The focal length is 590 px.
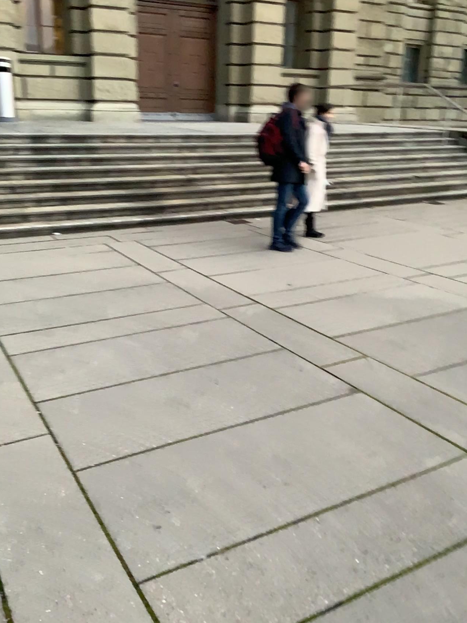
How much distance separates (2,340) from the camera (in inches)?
157

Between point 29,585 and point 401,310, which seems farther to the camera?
point 401,310

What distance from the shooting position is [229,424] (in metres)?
3.00

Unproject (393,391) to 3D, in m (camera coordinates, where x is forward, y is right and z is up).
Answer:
(3.39, 0.91, -0.45)

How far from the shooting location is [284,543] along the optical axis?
85.6 inches

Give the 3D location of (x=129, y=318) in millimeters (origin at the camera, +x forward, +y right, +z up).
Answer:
(4430, -785, -56)

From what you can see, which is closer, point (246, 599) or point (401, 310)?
point (246, 599)

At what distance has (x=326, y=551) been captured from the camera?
84.2 inches

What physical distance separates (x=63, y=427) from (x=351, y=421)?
1.46 meters

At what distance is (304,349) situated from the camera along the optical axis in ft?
13.0

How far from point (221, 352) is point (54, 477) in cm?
159

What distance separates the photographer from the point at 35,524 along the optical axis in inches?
87.5

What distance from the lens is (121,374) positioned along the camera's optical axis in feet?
11.5

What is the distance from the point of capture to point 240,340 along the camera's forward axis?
13.4ft

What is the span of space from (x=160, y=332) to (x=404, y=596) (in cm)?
259

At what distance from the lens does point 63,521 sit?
224cm

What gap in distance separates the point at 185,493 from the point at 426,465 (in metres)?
1.09

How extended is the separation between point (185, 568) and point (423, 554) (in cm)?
86

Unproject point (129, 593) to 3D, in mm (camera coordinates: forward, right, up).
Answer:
(1919, -338, -917)

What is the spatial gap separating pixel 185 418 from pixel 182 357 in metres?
0.78
